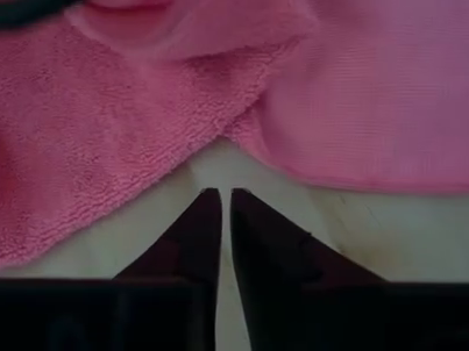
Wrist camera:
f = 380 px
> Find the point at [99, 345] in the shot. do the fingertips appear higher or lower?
The fingertips are higher in the shot.
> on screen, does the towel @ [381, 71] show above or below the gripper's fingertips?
The towel @ [381, 71] appears above the gripper's fingertips in the image.
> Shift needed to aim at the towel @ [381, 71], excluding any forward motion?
Just 0.073 metres to the right and 0.029 metres up.
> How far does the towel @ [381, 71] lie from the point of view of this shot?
The towel @ [381, 71] sits about 0.170 metres away.
